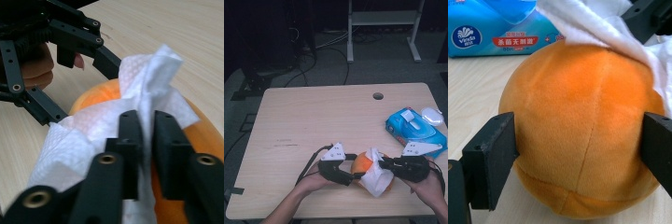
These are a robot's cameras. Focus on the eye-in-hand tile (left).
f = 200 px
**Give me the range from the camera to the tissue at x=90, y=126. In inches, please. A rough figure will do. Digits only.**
4

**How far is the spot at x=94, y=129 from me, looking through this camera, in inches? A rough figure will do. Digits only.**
4

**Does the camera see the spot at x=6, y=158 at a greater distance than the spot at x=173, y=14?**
no

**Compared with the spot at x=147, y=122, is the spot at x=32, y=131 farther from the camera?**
yes

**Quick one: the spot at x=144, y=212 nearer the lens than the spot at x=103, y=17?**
yes

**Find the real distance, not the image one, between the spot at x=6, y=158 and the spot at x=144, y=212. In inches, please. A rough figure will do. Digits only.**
9

